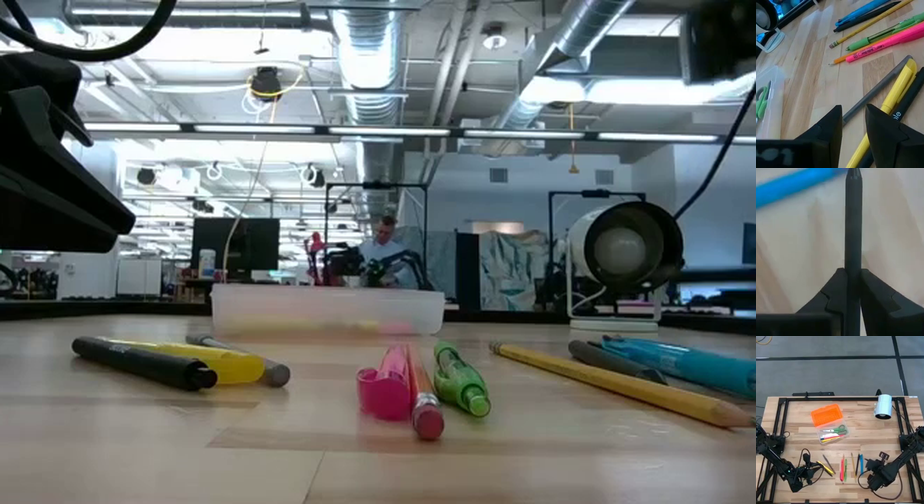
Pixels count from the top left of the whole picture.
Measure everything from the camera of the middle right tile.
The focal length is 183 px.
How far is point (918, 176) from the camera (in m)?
0.181
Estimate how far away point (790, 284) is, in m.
0.147
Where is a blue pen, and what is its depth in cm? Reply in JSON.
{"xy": [775, 189], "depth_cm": 13.0}
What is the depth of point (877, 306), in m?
0.066
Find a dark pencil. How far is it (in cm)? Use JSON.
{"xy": [853, 216], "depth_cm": 9.6}
